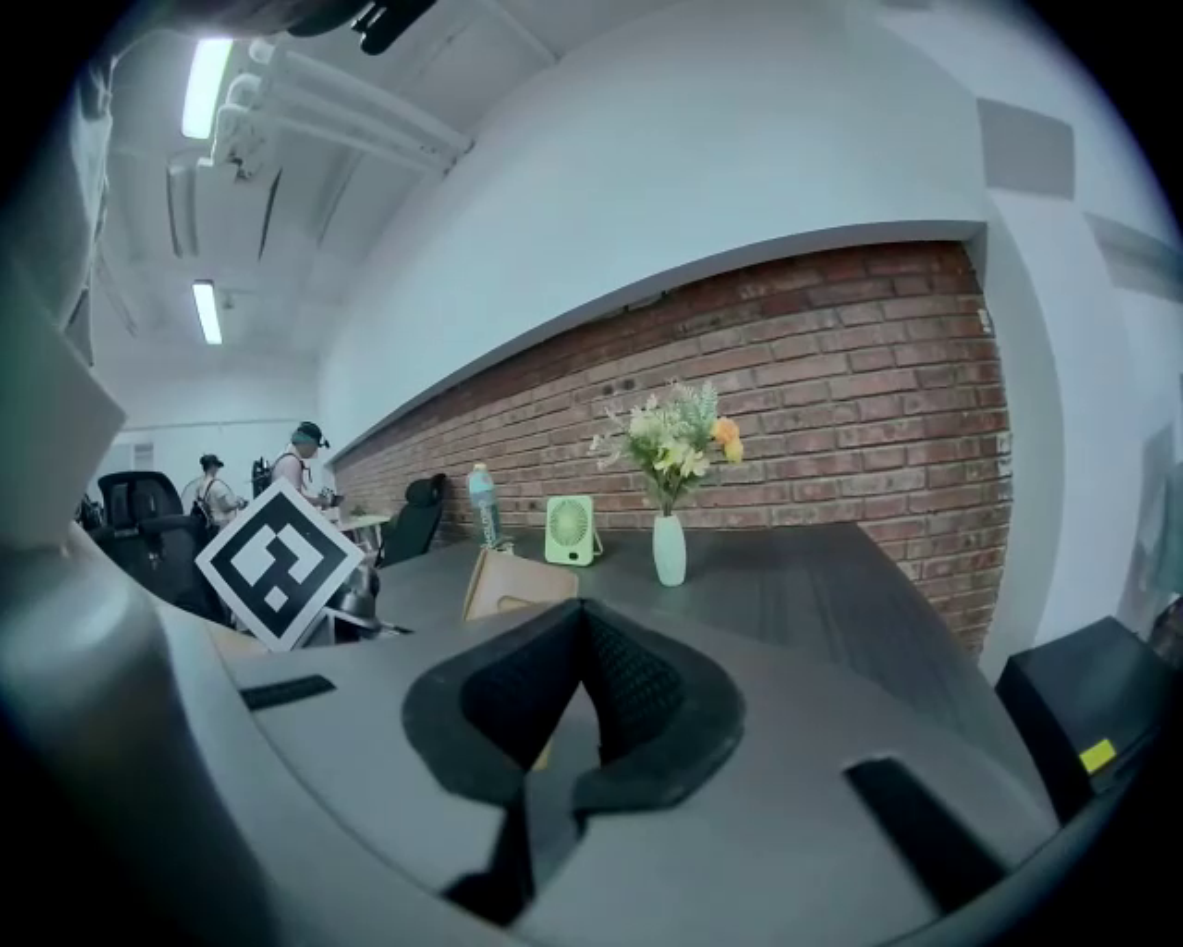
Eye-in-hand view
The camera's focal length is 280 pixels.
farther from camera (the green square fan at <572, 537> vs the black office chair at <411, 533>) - the black office chair
